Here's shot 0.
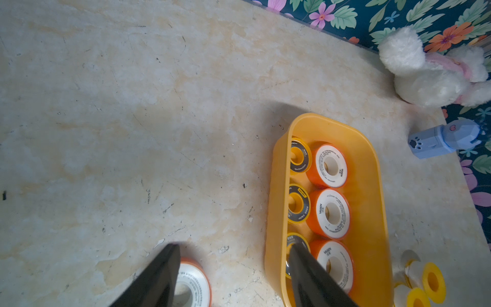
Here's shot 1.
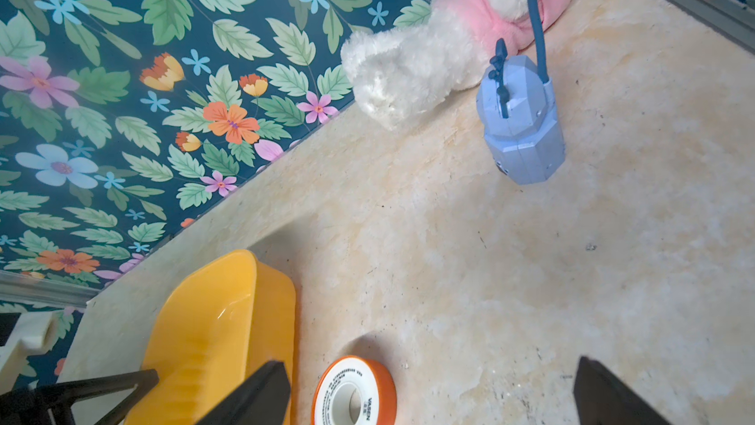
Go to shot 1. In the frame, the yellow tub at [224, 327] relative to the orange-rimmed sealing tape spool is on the left.
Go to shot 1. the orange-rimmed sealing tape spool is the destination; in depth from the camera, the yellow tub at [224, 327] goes closer
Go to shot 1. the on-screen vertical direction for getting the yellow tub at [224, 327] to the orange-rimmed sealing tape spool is down
